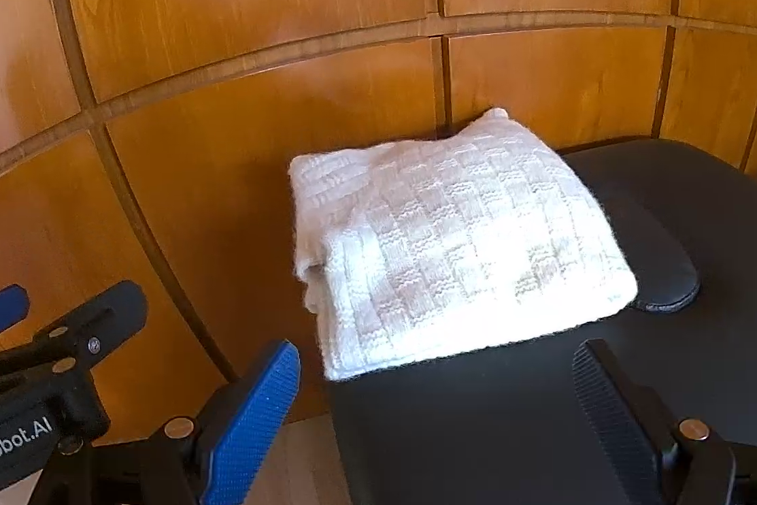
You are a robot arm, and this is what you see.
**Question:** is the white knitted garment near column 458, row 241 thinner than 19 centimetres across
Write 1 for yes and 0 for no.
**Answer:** 0

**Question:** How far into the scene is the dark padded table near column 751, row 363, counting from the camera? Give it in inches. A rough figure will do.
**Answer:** Roughly 10 inches

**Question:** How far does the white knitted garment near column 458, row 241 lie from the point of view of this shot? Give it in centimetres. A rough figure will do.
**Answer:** Roughly 33 centimetres

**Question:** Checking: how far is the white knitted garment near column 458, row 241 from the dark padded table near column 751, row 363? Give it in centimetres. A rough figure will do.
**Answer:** Roughly 27 centimetres

